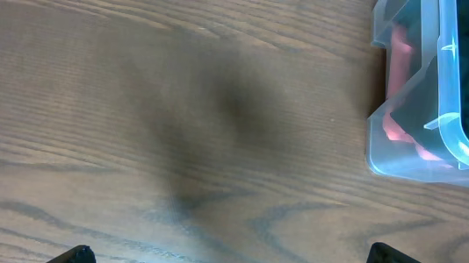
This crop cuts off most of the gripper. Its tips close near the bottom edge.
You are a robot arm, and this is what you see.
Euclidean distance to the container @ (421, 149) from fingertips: 9.0 inches
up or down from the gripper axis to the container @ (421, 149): down
